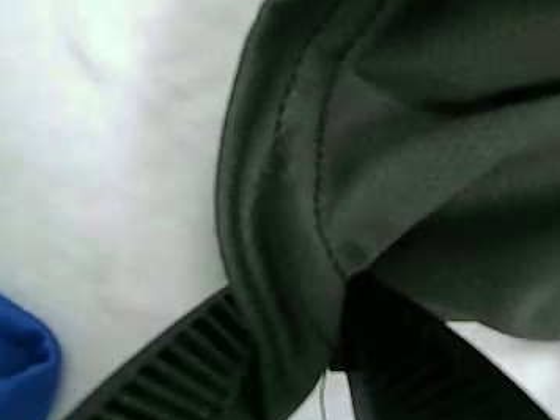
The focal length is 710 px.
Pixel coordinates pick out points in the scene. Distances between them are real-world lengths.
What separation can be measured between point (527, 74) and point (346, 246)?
39mm

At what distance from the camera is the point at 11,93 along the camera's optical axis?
126 millimetres

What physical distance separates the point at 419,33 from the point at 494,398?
5.2cm

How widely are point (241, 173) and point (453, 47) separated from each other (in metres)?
0.038

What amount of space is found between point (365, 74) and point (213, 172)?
3.3cm

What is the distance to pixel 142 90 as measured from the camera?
0.398 feet

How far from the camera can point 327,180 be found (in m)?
0.113

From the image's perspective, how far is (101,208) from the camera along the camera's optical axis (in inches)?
5.10

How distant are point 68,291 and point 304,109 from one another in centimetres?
5.8

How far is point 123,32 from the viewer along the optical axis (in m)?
0.119

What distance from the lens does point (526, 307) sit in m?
0.112

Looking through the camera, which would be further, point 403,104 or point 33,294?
point 33,294

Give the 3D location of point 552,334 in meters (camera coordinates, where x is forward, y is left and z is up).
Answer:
(0.115, -0.045, -0.021)

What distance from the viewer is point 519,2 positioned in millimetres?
98

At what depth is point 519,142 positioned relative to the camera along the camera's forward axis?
10.4cm

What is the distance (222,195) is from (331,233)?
18mm

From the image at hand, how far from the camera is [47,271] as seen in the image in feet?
0.444

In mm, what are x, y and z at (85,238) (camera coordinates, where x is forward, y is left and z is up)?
(132, 34, -5)

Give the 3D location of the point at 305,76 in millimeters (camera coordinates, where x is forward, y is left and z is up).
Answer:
(109, -4, 21)

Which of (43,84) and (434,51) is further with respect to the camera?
(43,84)

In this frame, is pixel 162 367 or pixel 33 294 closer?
pixel 162 367
